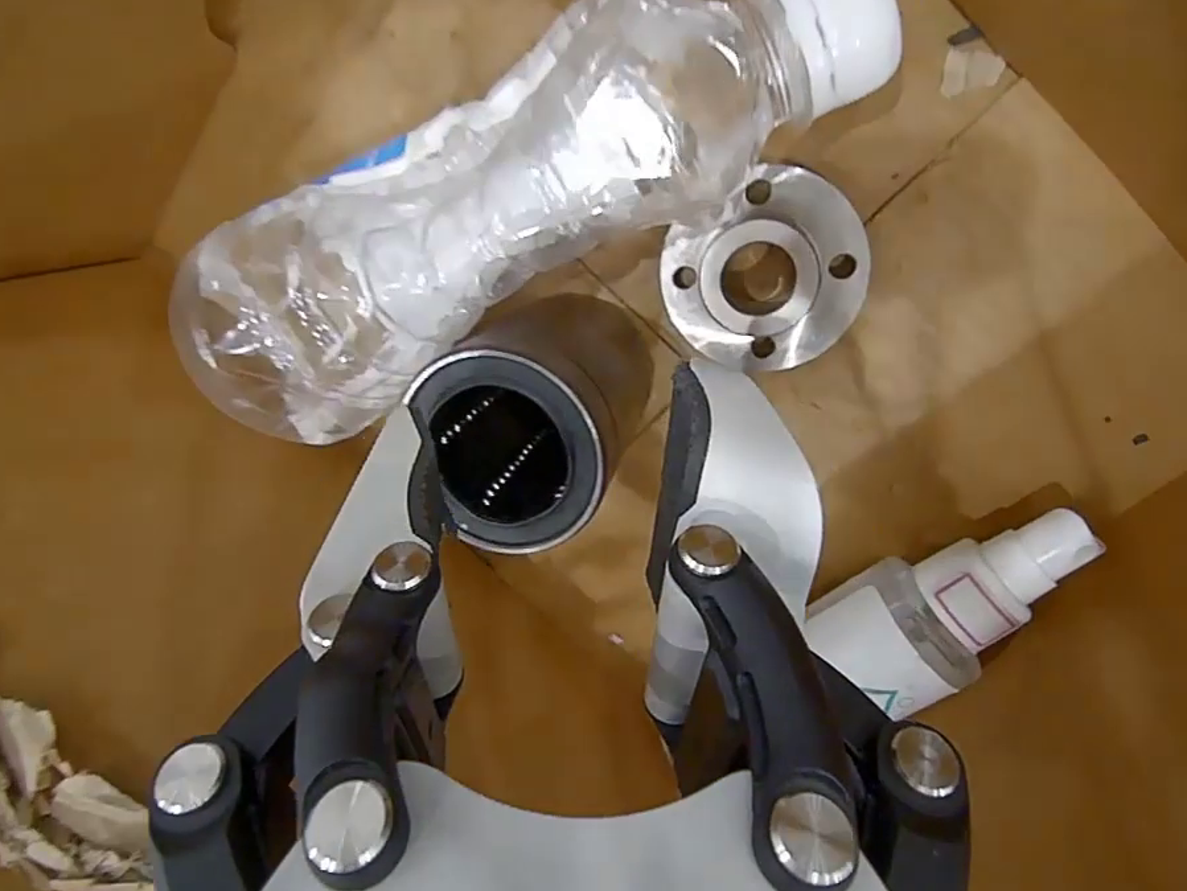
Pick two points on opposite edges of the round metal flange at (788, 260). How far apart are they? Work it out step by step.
Actual span ~ 6.1 cm
Edges: (682, 336), (856, 212)
Span in pixels = sqrt((856 - 682)**2 + (336 - 212)**2) = 214 px
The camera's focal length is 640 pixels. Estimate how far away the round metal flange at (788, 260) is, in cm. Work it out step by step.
Depth = focal length * actual span / span in pixels = 640 * 6.1 / 214 = 18.2 cm
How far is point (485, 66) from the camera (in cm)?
18.6
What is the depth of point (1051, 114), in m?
0.159
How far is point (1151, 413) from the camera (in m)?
0.180
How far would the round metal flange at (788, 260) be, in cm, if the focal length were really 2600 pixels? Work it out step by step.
Depth = focal length * actual span / span in pixels = 2600 * 6.1 / 214 = 74.1 cm
